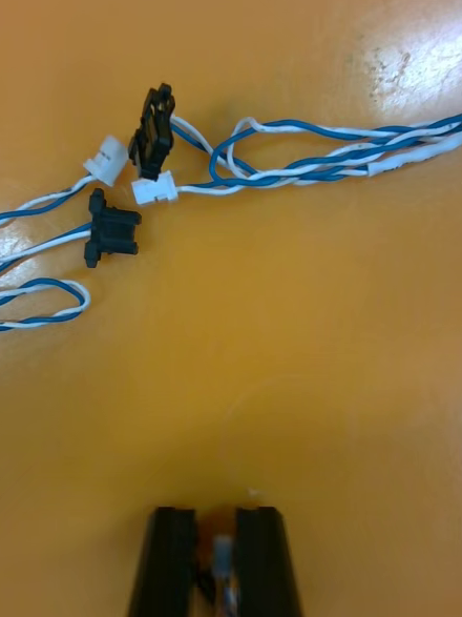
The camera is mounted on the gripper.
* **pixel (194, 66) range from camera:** 8.3 cm
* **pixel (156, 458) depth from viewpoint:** 9.8 cm
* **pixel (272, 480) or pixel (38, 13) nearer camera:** Pixel (38, 13)
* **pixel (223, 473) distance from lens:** 10.0 cm
